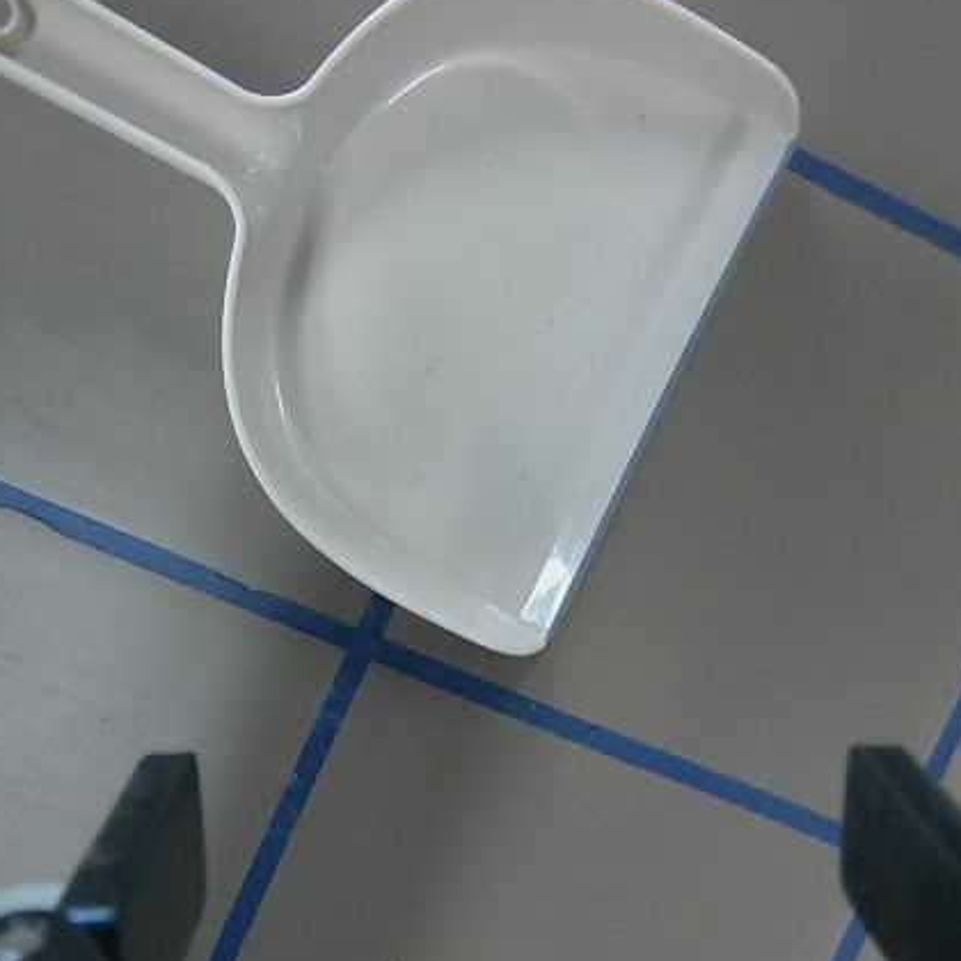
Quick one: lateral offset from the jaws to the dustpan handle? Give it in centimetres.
12.6 to the left
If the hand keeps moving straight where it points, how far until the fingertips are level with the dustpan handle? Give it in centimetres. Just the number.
17.5
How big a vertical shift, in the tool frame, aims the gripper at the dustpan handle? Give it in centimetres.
13.5 up
